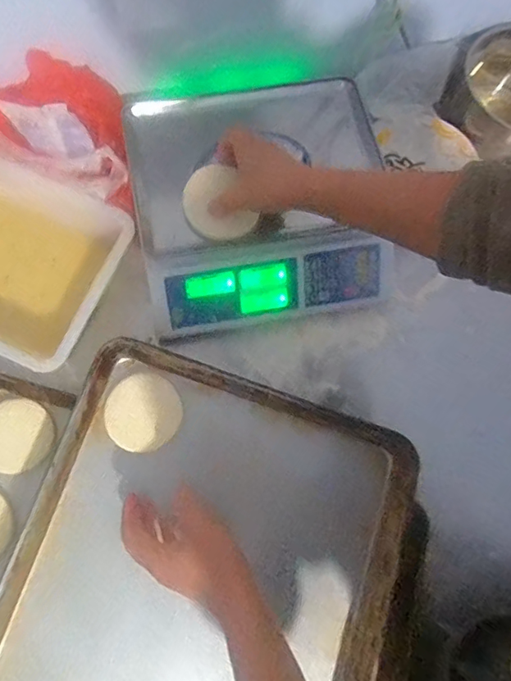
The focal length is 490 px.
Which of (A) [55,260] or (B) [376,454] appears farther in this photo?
(A) [55,260]

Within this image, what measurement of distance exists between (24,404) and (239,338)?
0.301 metres

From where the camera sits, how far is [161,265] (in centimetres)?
61.6

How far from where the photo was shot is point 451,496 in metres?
0.692

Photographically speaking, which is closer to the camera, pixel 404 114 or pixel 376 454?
pixel 376 454

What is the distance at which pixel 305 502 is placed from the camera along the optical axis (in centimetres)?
62.1

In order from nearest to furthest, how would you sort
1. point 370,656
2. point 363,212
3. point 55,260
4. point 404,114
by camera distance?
1. point 363,212
2. point 370,656
3. point 55,260
4. point 404,114

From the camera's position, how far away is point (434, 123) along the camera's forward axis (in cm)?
77.7

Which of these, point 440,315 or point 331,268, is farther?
point 440,315

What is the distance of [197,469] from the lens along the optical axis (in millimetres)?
618

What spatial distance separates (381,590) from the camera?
58.7 centimetres

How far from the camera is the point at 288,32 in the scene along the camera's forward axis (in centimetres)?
68.4

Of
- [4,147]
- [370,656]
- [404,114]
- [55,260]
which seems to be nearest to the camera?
[370,656]

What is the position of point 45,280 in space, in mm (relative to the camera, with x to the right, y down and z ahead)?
(-306, -87, 680)

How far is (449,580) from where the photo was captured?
2.163 feet

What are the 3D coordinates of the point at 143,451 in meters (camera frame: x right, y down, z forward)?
(-0.141, 0.137, 0.602)

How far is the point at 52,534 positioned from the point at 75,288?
0.325 metres

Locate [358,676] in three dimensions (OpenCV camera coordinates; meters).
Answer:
(0.104, 0.351, 0.553)

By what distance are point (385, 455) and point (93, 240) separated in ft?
1.600

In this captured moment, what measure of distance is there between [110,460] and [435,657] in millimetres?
451

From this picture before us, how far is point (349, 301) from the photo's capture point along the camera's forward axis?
0.713 metres

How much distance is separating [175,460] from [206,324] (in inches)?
7.16

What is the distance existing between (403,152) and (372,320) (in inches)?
10.80
